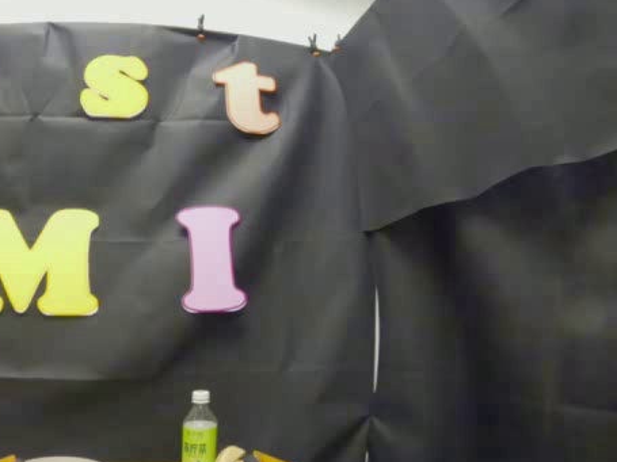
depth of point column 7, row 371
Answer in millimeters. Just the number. 779
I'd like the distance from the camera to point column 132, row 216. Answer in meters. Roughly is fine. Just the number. 1.06
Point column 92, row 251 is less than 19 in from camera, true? No.
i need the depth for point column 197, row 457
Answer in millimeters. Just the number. 640
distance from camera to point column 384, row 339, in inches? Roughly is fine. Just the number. 46
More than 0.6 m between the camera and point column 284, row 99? Yes.
